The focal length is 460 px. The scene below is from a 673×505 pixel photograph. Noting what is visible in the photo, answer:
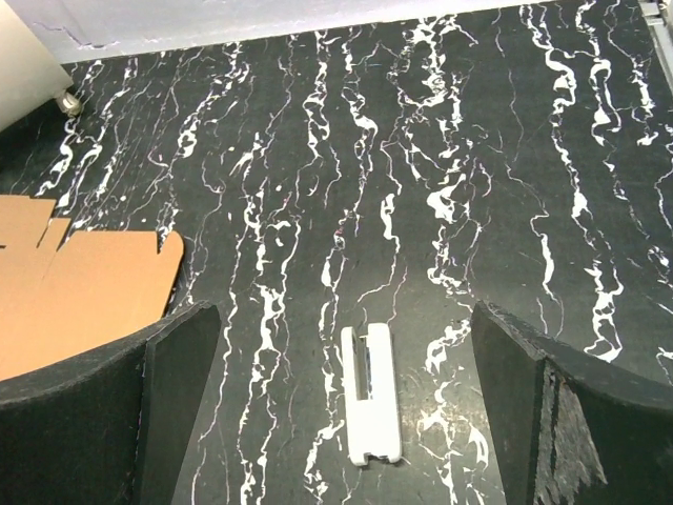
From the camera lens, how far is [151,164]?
0.555 meters

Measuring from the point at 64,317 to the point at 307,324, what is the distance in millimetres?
256

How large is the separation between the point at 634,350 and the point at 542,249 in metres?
0.109

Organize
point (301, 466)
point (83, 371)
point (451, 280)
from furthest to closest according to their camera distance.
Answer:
1. point (451, 280)
2. point (301, 466)
3. point (83, 371)

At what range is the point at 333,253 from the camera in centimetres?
44.0

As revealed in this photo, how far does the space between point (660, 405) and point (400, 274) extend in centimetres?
35.4

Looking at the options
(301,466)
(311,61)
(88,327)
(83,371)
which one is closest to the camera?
(83,371)

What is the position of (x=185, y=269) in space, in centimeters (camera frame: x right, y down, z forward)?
(-15.2, 1.8, 47.0)

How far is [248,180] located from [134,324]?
18.8 cm

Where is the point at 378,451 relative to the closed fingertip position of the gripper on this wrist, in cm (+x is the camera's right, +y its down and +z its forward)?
(2.8, 12.2, 17.1)

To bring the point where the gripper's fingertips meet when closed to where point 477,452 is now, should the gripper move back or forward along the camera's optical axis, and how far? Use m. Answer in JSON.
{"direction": "forward", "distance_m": 0.181}

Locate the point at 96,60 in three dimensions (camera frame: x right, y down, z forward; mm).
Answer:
(-351, -282, 690)

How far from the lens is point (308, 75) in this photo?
22.52 inches

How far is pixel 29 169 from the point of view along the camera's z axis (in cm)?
60.0

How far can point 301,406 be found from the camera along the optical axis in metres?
0.377

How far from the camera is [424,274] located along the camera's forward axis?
16.05 inches

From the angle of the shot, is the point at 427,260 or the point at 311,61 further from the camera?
the point at 311,61

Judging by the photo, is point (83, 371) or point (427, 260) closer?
point (83, 371)

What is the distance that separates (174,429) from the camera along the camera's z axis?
118 millimetres

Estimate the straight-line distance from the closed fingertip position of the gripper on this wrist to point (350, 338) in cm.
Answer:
22.2

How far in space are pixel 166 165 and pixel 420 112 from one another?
0.301 meters

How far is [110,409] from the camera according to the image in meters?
0.089

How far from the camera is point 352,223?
0.451m

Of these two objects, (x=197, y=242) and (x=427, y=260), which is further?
(x=197, y=242)

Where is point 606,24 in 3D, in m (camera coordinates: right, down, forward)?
(0.310, -0.262, 0.501)

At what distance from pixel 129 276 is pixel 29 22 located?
1.530 ft

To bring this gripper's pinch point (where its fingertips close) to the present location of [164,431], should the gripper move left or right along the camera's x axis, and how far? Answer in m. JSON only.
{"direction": "left", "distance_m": 0.043}
